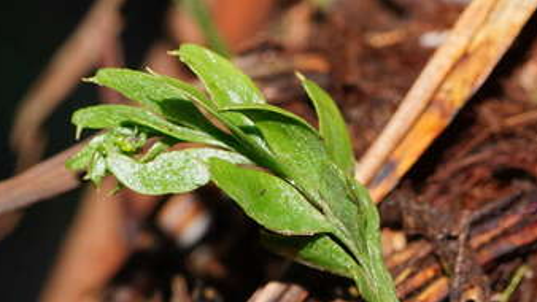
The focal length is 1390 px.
Along whichever side is longest, how long is the green leaf @ (x=139, y=120)? A rough figure will do. Don't use digits.
seventeen millimetres
